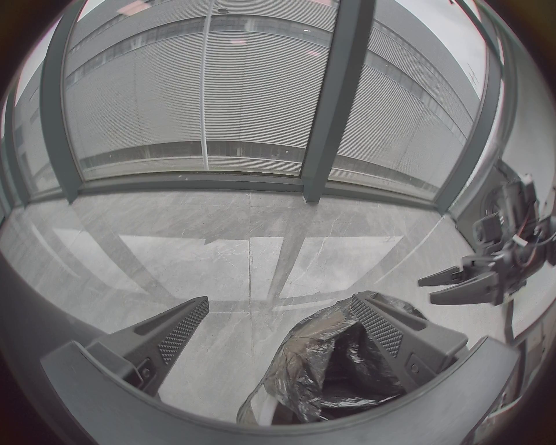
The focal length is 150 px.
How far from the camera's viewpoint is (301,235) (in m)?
0.55

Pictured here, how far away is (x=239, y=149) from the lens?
2.091 ft

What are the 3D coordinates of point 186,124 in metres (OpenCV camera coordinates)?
(-0.394, -0.423, 0.510)

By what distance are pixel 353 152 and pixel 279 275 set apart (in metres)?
0.72

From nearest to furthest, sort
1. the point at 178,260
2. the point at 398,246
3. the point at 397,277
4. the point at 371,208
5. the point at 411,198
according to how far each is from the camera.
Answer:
the point at 178,260
the point at 397,277
the point at 398,246
the point at 371,208
the point at 411,198

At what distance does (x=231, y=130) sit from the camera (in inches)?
22.52

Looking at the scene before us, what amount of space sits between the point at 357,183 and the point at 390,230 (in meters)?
0.35

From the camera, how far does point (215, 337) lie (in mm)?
274

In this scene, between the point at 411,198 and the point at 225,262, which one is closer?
the point at 225,262

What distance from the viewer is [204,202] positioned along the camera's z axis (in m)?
0.60

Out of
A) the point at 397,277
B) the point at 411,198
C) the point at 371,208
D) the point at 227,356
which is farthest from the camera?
the point at 411,198

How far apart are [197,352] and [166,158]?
0.78 m

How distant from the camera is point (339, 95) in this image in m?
0.39

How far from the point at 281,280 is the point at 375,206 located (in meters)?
0.76

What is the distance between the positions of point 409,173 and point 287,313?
1.19m

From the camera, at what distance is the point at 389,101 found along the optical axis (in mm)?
505

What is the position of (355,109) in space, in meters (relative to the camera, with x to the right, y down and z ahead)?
(0.354, -0.521, 0.537)

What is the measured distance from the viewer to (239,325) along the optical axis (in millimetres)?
306

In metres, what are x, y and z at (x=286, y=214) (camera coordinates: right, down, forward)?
(0.037, -0.036, 0.624)

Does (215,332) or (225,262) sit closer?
(215,332)

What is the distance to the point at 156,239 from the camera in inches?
16.64

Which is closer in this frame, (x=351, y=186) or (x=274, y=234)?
(x=274, y=234)

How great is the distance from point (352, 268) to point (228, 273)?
0.40 m
